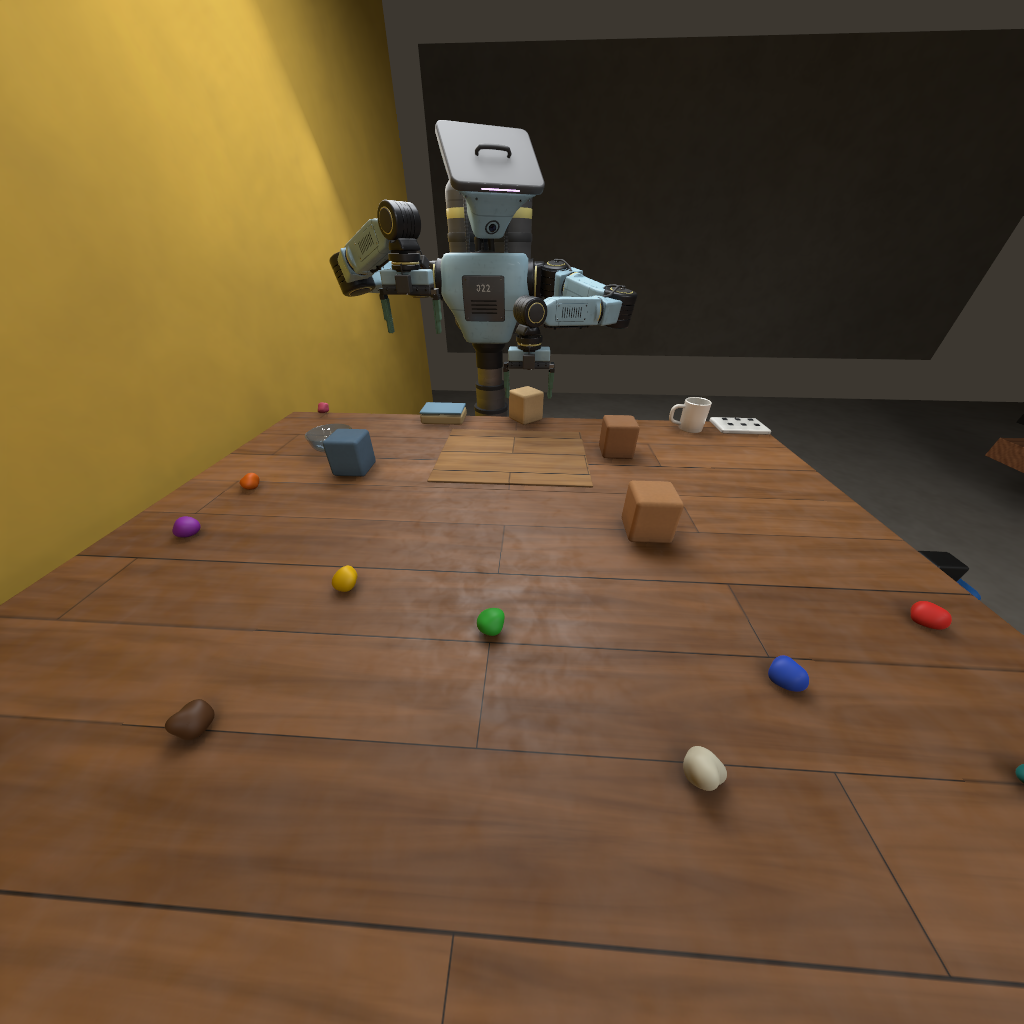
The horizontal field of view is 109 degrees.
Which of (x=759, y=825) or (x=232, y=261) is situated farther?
(x=232, y=261)

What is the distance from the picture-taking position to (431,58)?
380.6cm

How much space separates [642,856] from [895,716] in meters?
0.347

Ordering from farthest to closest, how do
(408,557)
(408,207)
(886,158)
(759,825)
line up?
(886,158), (408,207), (408,557), (759,825)

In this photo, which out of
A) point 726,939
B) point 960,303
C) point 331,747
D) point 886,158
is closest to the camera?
point 726,939

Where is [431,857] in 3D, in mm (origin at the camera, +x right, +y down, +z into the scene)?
(-71, 305, 319)

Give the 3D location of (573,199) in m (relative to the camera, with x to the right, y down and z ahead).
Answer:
(0.748, -3.801, 4.396)

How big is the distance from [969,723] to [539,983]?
0.531 metres

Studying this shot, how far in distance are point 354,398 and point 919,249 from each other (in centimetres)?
696.2

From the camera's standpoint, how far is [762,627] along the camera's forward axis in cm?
51.4

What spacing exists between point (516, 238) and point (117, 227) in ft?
3.411

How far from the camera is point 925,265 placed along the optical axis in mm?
4566

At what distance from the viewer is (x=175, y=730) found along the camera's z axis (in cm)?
38.1

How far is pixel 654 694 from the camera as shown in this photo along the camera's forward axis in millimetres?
437

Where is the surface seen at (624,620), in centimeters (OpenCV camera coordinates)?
(16.3, 15.7, 52.4)

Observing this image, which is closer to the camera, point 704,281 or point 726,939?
point 726,939

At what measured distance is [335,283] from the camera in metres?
1.574

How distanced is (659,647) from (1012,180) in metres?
7.618

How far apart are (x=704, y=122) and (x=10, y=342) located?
5.984m

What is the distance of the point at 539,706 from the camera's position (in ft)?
1.394

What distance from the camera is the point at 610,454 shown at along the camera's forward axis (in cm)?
91.9

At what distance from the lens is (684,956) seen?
27.5cm

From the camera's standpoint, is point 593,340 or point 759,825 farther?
point 593,340
